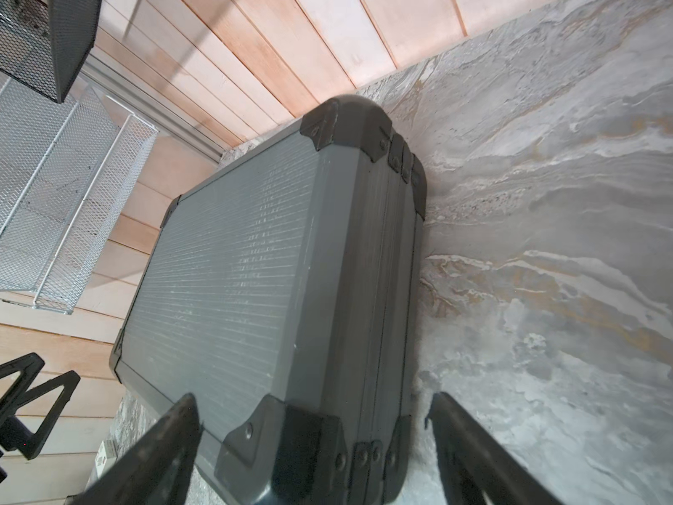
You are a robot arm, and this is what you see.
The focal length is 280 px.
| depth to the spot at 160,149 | 0.596 m |
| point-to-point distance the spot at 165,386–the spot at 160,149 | 0.570 m |
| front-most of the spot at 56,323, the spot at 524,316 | The spot at 524,316 |
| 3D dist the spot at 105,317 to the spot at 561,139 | 0.733 m |
